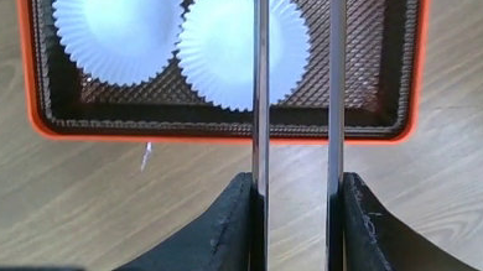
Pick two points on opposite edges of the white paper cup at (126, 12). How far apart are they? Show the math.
Real size ≈ 6.5 cm
Opposite edges: (53, 12), (182, 12)
Apparent size = 182 - 53 = 129 px
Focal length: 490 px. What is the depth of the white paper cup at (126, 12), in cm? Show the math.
Distance from the camera = focal length · real size / apparent size = 490 · 6.5 / 129 = 24.7 cm
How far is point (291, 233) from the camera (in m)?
0.326
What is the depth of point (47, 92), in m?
0.245
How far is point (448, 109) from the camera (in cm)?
31.9
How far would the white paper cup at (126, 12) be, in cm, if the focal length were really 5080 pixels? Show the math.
Distance from the camera = focal length · real size / apparent size = 5080 · 6.5 / 129 = 256.0 cm
